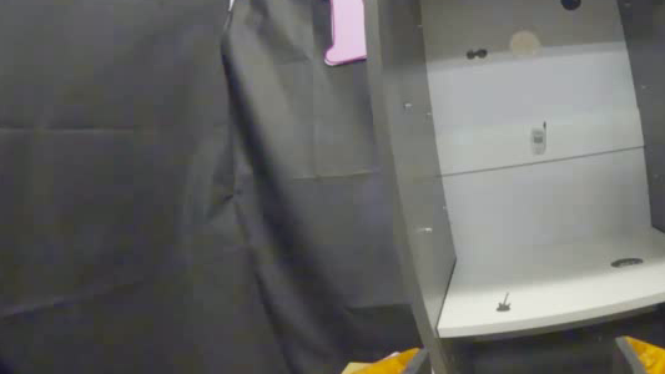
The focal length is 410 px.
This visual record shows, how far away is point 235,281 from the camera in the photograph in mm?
573

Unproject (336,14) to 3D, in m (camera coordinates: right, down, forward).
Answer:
(-0.014, -0.305, 0.591)

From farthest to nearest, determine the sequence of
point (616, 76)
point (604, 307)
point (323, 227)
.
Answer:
1. point (323, 227)
2. point (616, 76)
3. point (604, 307)

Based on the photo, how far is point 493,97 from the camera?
318mm

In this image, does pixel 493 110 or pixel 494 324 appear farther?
pixel 493 110

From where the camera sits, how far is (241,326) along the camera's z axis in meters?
0.562

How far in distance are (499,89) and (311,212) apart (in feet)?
1.109

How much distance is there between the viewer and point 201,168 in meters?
0.582

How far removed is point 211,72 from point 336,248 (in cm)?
36.8

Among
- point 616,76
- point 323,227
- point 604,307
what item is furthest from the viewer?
point 323,227

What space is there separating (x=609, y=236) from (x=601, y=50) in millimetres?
197

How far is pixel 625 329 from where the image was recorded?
0.284 m

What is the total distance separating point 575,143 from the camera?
0.962 feet

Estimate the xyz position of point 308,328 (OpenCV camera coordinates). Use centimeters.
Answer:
(-5.5, 24.0, 58.3)

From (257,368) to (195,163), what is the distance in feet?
1.130

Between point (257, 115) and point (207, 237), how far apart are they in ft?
0.714

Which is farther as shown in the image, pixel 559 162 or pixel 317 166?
pixel 317 166

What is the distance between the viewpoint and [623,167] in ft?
0.911

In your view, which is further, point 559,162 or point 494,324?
point 559,162

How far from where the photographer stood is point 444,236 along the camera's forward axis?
31.1 centimetres

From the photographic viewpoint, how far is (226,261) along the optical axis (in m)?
0.573

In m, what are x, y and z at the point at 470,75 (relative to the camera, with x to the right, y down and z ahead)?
(0.119, -0.113, 0.324)

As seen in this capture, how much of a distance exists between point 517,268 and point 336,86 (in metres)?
0.411
